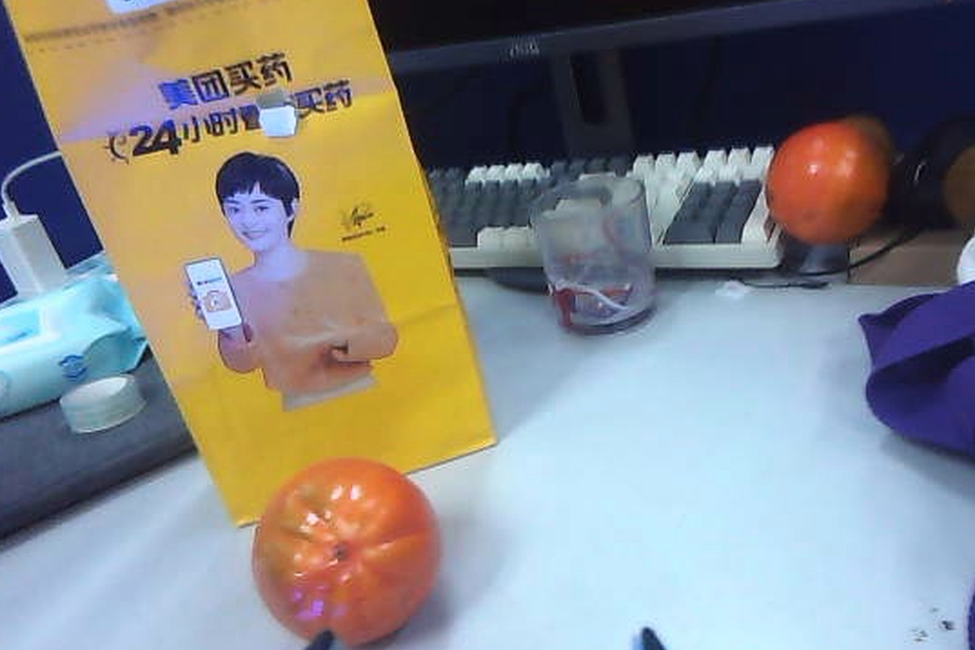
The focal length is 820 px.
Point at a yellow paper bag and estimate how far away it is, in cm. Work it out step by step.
Pixel: (284, 269)
Opposite edges: (109, 256), (414, 160)
Size in the image = √((414 - 109)² + (256 - 160)²) = 320 px
Actual size ≈ 14.8 cm
Depth = focal length · actual size / size in the image = 820 · 14.8 / 320 = 37.9 cm
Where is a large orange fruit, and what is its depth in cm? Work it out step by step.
Pixel: (828, 180)
Opposite edges: (827, 122), (827, 242)
Size in the image = 242 - 122 = 120 px
Actual size ≈ 7.8 cm
Depth = focal length · actual size / size in the image = 820 · 7.8 / 120 = 53.3 cm
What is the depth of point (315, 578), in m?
0.32
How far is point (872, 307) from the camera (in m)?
0.53
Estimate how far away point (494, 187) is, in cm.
73.9
